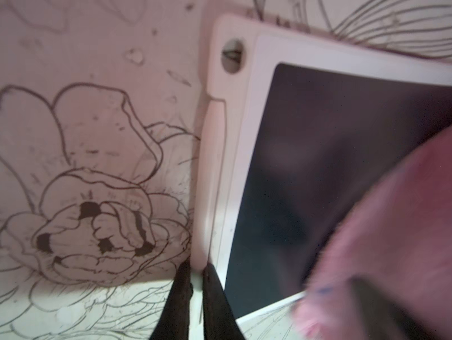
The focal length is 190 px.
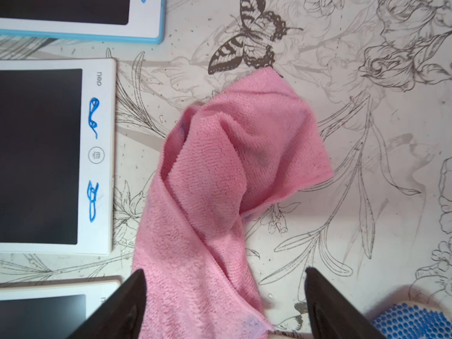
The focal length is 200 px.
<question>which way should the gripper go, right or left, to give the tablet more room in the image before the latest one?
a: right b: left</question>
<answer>b</answer>
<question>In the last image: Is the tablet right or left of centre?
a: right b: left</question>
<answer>b</answer>
